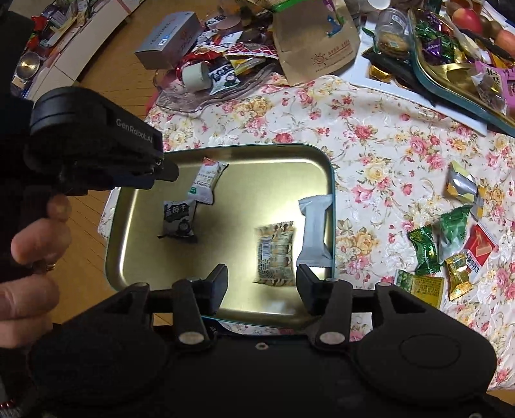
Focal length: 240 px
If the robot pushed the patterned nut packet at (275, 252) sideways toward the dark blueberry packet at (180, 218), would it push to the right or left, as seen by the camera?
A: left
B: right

A

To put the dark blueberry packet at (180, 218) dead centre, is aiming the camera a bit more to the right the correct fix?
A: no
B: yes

A

